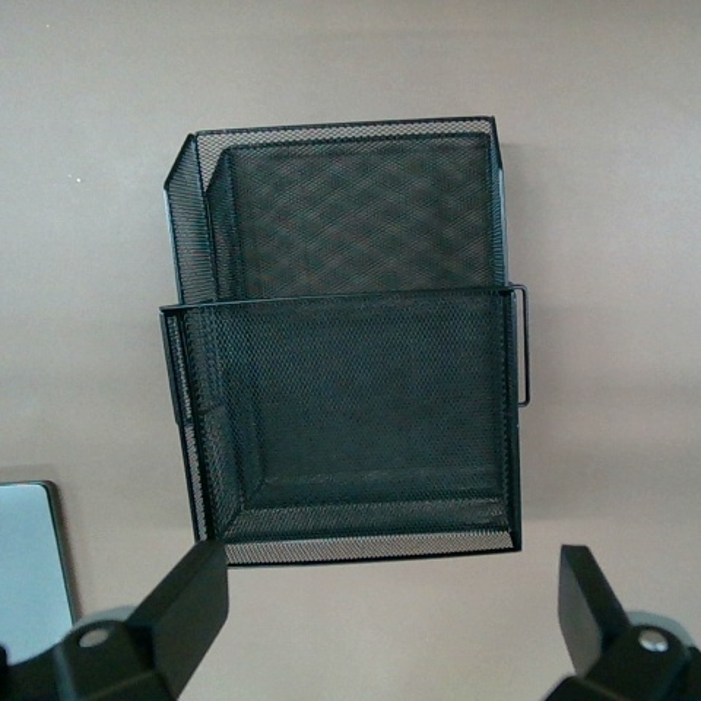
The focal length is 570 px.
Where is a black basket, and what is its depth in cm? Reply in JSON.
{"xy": [339, 329], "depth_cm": 54.1}
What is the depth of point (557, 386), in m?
0.558
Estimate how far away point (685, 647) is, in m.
0.102
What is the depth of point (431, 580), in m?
0.593
